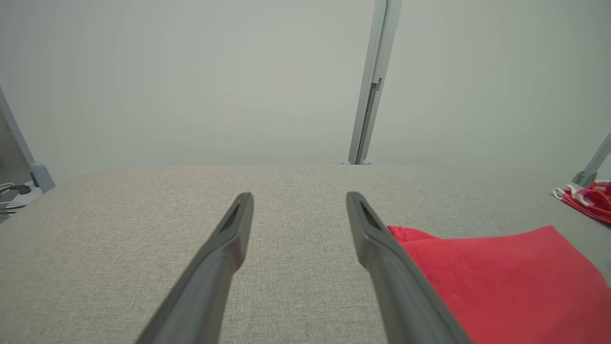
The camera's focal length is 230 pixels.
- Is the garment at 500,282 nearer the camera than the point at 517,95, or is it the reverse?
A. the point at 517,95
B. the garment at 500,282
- B. the garment at 500,282
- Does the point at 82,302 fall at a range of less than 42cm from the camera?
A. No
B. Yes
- B. Yes
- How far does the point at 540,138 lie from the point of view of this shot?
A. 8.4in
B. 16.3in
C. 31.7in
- C. 31.7in
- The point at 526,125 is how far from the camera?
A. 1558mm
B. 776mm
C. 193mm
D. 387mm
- B. 776mm
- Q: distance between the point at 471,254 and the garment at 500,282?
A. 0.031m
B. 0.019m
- A. 0.031m
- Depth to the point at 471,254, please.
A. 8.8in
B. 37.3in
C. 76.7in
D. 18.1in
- A. 8.8in
